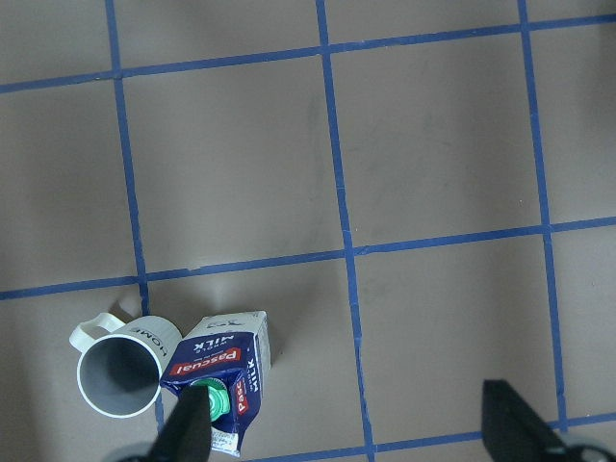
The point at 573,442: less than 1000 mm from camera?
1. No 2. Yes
2
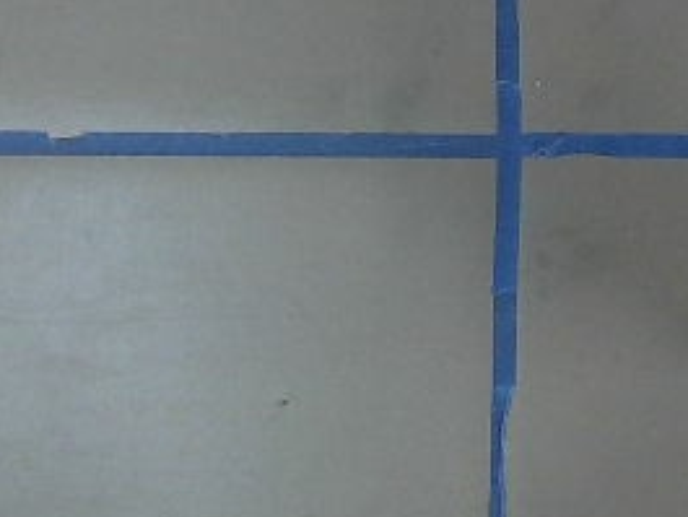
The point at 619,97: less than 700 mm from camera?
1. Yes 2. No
1
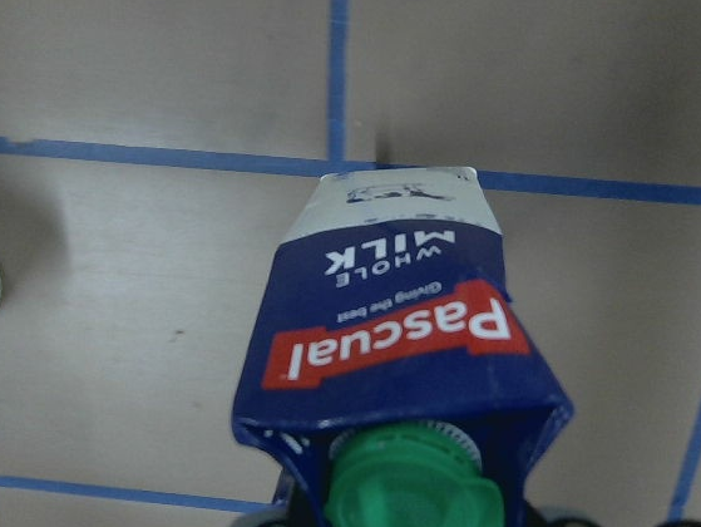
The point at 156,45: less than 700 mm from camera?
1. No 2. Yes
2
